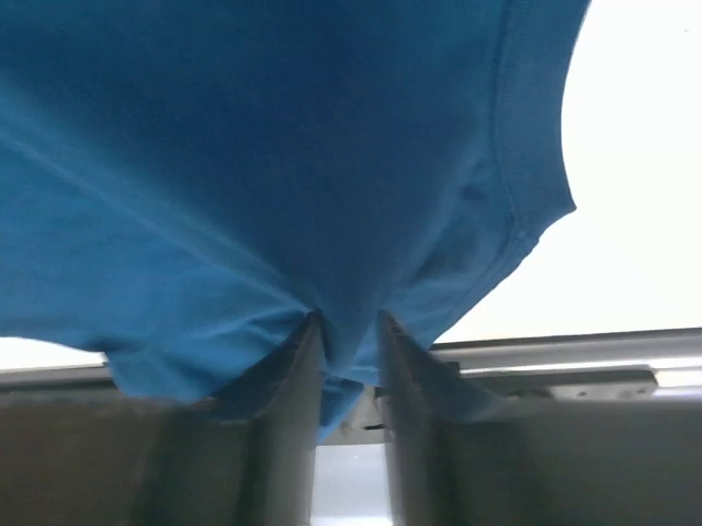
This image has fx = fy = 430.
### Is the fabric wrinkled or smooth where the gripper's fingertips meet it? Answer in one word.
Wrinkled

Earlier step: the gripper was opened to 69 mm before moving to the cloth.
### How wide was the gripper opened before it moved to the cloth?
69 mm

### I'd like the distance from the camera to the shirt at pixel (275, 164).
~167 millimeters.

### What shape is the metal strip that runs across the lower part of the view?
It is long, straight and narrow.

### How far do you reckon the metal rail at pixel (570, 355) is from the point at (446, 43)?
~231 millimeters.

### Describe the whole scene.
Two dark gripper fingers reach up from the bottom of the view and meet a large piece of blue fabric, which bunches up between their tips. The fabric lies over a bright white surface, and a grey metal strip runs across the lower part of the scene.

